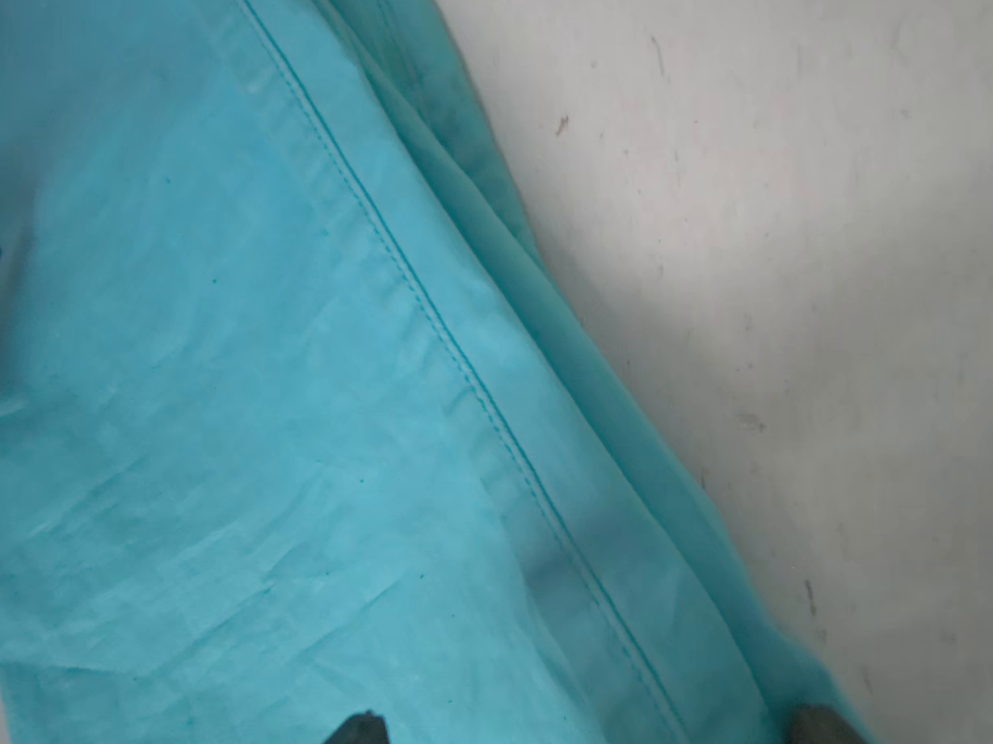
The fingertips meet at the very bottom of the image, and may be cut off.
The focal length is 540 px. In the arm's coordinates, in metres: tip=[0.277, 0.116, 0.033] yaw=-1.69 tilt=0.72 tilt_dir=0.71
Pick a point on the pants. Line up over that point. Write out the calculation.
Pants: at (239, 416)
Going straight down, the gripper lands at: (629, 668)
Gap right in the picture ≈ -0.110 m
Gap up in the picture ≈ 0.049 m
Picture right, in the arm's axes = (cos(yaw), sin(yaw)) = (cos(-1.69), sin(-1.69)) = (-0.119, -0.993)
Picture up, in the arm's axes = (-sin(yaw), cos(yaw)) = (0.993, -0.119)
Move = gap right * picture right + gap up * picture up = -0.110 * (-0.119, -0.993) + 0.049 * (0.993, -0.119) = (0.062, 0.103) m
New position = tip + move = (0.277, 0.116) + (0.062, 0.103) = (0.339, 0.219) m
Distance to move = sqrt(0.062^2 + 0.103^2) = 0.120 m
Lined up to begin with (within 0.02 m)? 0.120 >= 0.02, so no
